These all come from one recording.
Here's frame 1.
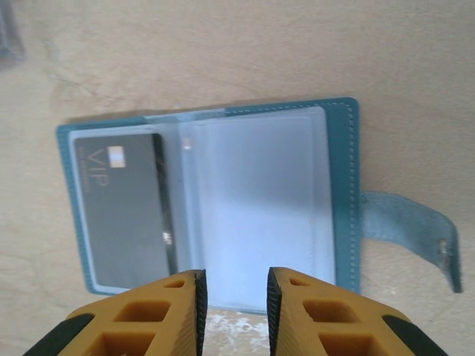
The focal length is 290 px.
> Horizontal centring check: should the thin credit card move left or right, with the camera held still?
Right.
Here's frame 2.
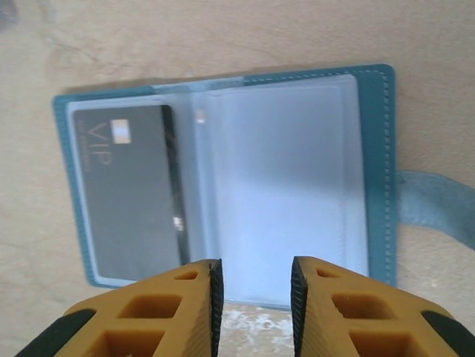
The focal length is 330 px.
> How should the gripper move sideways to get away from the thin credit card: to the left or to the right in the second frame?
Right.
